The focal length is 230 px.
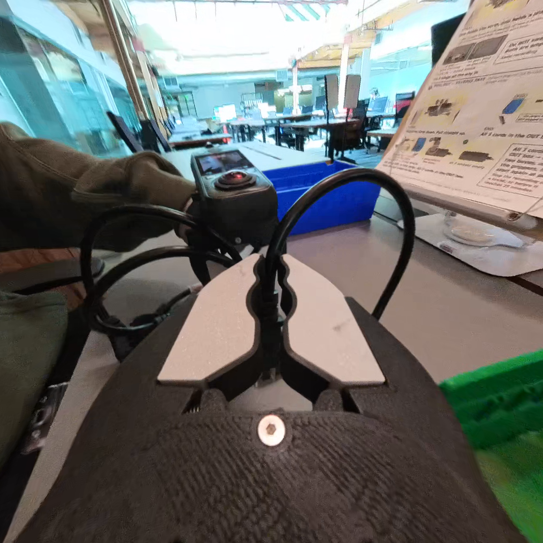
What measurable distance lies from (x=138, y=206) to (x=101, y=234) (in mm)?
133

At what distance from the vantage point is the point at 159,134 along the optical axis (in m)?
2.589

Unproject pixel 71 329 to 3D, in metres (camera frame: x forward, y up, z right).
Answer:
(0.339, -0.086, -0.297)

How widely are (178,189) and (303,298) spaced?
0.212m

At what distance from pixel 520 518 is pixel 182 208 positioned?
358 millimetres

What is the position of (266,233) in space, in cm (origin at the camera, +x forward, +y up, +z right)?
(21.7, 3.6, -0.4)

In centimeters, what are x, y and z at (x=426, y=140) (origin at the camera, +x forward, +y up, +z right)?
(39.2, 22.4, 26.7)

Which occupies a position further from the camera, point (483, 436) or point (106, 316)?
point (106, 316)

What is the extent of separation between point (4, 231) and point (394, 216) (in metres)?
0.680

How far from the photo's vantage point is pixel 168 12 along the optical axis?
4662mm

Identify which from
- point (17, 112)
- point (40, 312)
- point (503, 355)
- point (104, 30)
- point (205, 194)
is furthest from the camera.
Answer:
point (104, 30)

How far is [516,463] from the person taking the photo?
16.7cm

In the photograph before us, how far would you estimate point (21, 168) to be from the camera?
243 millimetres

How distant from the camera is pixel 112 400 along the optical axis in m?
0.059

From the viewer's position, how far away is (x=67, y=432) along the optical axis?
0.209m

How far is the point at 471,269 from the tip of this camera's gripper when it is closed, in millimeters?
382

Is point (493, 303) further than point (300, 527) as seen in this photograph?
Yes

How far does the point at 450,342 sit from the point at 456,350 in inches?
0.40

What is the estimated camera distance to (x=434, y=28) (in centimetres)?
141.1

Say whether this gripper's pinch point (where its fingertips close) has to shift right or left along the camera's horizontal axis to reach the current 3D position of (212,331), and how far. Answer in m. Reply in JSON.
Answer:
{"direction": "left", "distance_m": 0.021}

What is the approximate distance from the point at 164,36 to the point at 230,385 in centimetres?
738.9

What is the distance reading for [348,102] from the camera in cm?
276.6

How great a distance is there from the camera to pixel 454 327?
0.272 metres

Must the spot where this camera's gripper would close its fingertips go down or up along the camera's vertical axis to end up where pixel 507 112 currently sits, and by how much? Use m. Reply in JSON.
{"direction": "up", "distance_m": 0.202}

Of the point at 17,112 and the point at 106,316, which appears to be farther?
the point at 17,112

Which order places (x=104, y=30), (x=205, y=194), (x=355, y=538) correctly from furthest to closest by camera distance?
(x=104, y=30), (x=205, y=194), (x=355, y=538)

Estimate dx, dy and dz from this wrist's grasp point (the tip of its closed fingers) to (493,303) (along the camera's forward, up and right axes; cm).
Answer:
(15.5, -4.9, 29.1)
